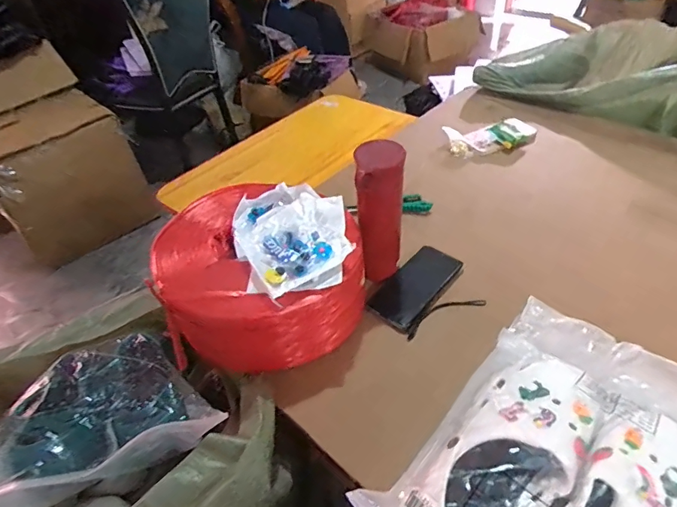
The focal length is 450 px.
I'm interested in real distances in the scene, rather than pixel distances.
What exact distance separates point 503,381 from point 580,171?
21.62 inches

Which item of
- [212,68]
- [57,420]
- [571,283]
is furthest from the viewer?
[212,68]

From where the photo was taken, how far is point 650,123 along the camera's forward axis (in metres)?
1.08

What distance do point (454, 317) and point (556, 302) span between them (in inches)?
7.30

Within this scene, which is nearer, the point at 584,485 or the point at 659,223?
the point at 584,485

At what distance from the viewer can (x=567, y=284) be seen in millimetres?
734

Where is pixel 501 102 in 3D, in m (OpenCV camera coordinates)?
(0.422, -0.391, 1.164)

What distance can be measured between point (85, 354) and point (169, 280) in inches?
6.57

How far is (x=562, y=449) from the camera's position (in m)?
0.41

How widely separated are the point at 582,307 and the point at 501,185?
29.4cm

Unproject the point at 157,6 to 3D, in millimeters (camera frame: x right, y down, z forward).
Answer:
(-616, -841, 1531)

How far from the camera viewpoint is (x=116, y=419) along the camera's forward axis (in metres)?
0.55

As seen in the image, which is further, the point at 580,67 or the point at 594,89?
the point at 580,67

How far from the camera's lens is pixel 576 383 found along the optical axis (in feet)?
1.57

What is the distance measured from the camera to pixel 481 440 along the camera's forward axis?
431 millimetres

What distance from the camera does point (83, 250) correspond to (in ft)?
6.41

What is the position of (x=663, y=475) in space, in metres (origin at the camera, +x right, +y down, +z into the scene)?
(0.296, 0.202, 0.408)

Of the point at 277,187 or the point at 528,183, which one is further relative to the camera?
the point at 528,183

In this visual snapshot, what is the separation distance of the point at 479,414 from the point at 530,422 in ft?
0.16

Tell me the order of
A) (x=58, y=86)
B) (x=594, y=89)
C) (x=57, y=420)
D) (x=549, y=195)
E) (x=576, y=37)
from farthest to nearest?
(x=58, y=86), (x=576, y=37), (x=594, y=89), (x=549, y=195), (x=57, y=420)

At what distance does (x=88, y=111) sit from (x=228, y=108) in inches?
26.85

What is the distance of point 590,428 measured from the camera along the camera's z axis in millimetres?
439

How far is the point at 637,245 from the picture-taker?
0.75 meters
